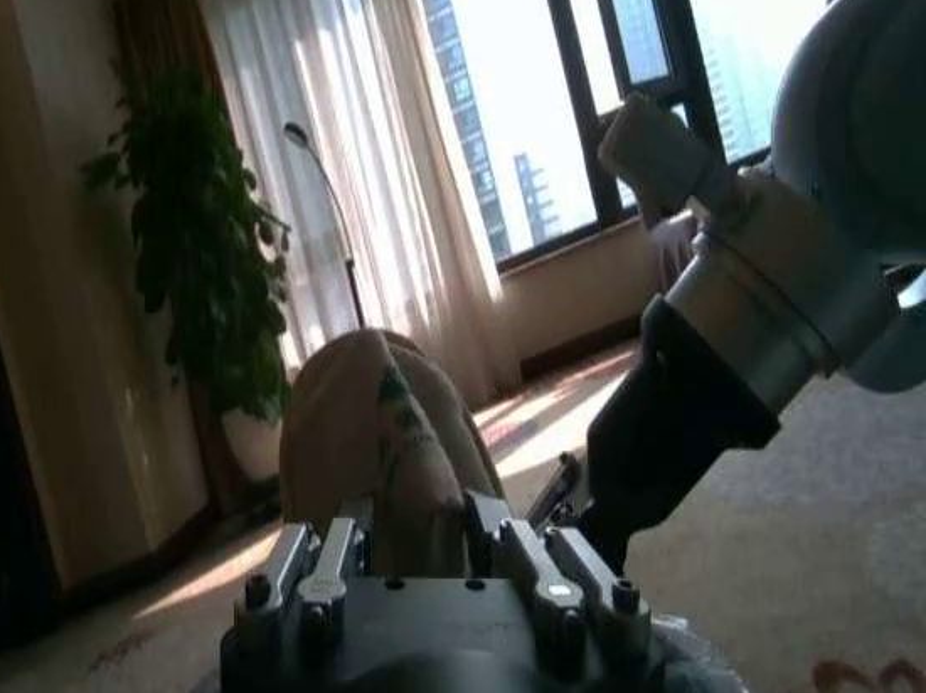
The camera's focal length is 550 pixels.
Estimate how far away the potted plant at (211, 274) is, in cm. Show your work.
True size: about 71.1 cm
Opposite edges: (143, 305), (289, 239)
Size in pixels = sqrt((289 - 143)^2 + (305 - 239)^2) = 160 px
Distance = focal length * true size / size in pixels = 550 * 71.1 / 160 = 244.4 cm
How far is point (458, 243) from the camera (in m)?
3.04
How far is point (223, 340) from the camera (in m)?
2.39
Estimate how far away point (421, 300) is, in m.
3.04
